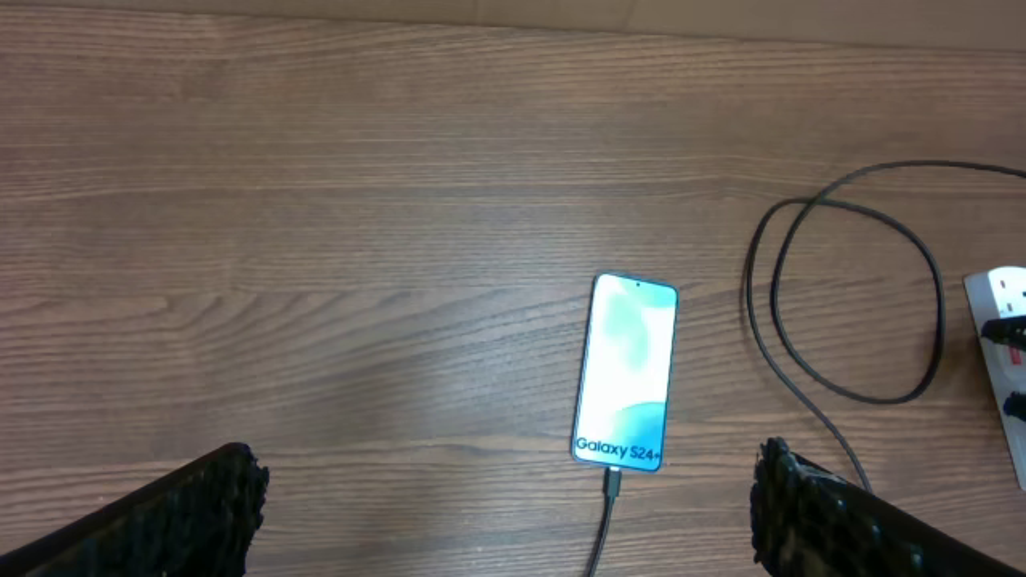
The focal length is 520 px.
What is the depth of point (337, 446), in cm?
39.8
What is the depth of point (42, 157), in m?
0.411
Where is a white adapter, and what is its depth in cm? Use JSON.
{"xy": [996, 287], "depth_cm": 48.6}
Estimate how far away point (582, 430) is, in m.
0.421
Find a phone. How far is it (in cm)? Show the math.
Pixel: (632, 319)
Opposite edges: (614, 465), (640, 279)
Size in pixels = √((640 - 614)² + (465 - 279)²) = 188 px
Actual size ≈ 15.7 cm
Distance = focal length · actual size / size in pixels = 520 · 15.7 / 188 = 43.4 cm
